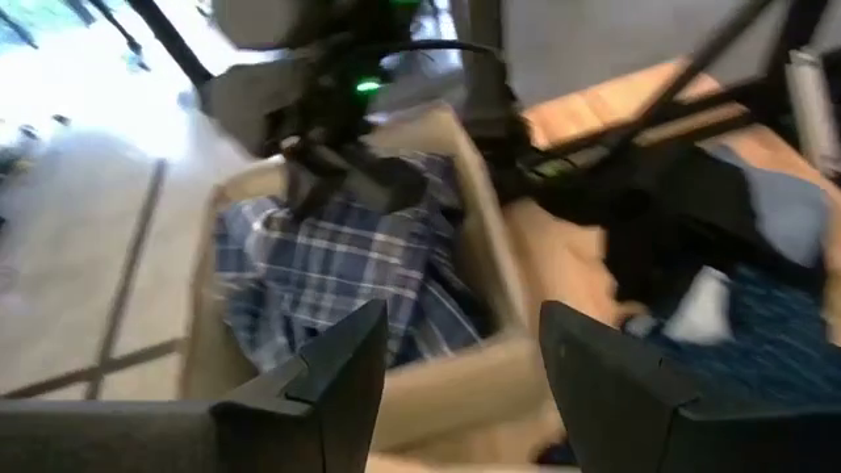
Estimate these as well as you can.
Camera view: the plaid shirt near <302, 271> left or right of the gripper?
(1) left (2) right
(1)

Forward distance along the gripper's pointing direction, fingertips to the plaid shirt near <302, 271>?
(1) 24.0 cm (2) 11.4 cm
(1)

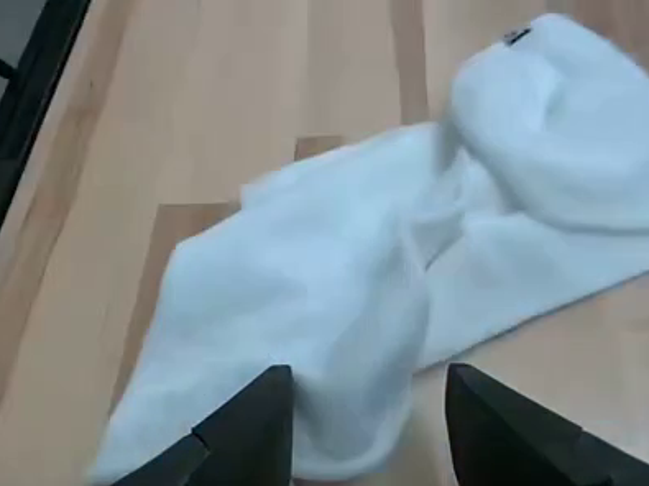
Camera view: the garment near <429, 235> left or right of the gripper?
(1) left (2) right
(2)

Forward distance along the gripper's pointing direction, fingertips to the garment near <429, 235>?
(1) 6.0 cm (2) 3.9 cm (3) 9.4 cm (4) 14.6 cm
(2)

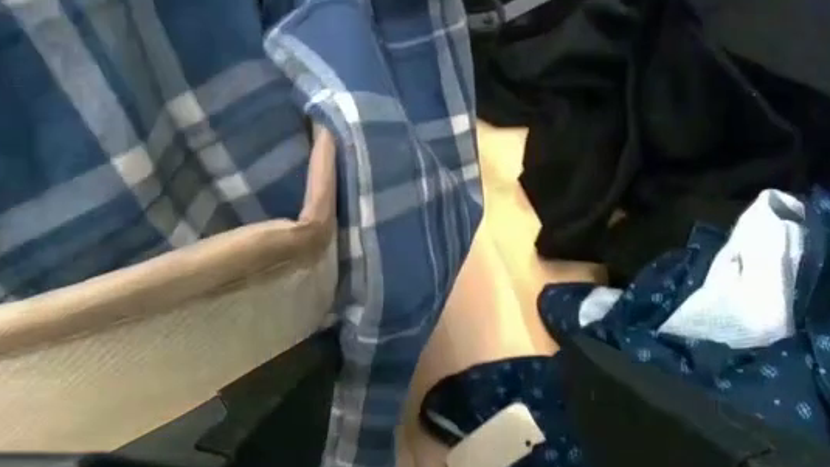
Camera view: the dark blue dotted garment near <810, 382> left or right of the gripper?
(1) left (2) right
(2)

Forward distance along the gripper's pointing direction, fingertips to the dark blue dotted garment near <810, 382>?
(1) 4.0 cm (2) 6.2 cm (3) 9.7 cm
(1)

